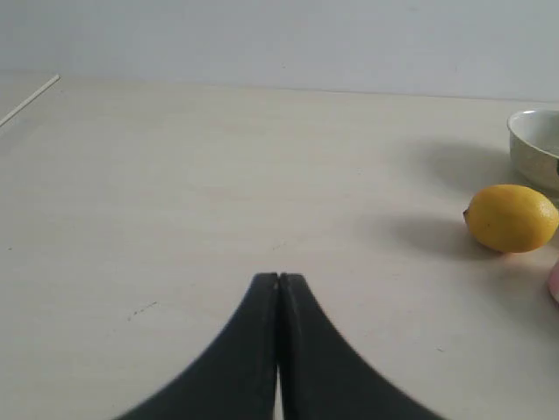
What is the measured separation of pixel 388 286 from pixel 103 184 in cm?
30.4

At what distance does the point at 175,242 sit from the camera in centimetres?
38.4

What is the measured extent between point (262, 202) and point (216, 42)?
32.6 centimetres

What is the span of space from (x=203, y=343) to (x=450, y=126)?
44.4 cm

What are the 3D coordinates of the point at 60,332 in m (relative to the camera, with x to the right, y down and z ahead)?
(-0.155, 0.087, 0.314)

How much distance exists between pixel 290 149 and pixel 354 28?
229 millimetres

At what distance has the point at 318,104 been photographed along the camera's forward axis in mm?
628

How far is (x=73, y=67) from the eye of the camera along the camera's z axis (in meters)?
0.68

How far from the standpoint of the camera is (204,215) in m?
0.41

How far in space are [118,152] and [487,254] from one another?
402 mm

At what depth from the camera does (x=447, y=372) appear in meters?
0.29

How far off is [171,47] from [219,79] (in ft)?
0.28

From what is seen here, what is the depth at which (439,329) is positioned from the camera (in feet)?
1.03

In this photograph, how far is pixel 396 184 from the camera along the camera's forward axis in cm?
46.1

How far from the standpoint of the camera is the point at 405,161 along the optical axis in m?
0.50

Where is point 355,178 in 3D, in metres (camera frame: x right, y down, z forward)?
(0.083, -0.034, 0.468)

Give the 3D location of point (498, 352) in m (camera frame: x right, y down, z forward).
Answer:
(0.148, 0.096, 0.299)

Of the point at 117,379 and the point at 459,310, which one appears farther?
the point at 459,310

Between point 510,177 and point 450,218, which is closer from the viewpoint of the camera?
point 450,218

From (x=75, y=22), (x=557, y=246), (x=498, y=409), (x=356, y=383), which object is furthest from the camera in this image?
(x=75, y=22)

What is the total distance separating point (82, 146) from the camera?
0.51 metres

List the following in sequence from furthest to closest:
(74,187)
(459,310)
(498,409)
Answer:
(74,187) → (459,310) → (498,409)

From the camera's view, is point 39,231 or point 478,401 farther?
point 39,231
